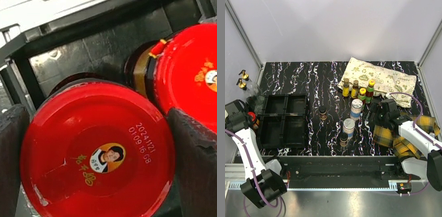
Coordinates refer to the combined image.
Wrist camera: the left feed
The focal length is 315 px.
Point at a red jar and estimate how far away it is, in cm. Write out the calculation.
Position in the image: (97, 157)
Opposite edges: (29, 126), (166, 194)
Span in pixels = √((166 − 29)² + (194 − 126)²) = 153 px
Physical span ≈ 6.0 cm
Depth = focal length × physical span / span in pixels = 315 × 6.0 / 153 = 12.4 cm
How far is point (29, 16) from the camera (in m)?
0.35
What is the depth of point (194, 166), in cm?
11.0
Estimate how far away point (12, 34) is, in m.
0.33
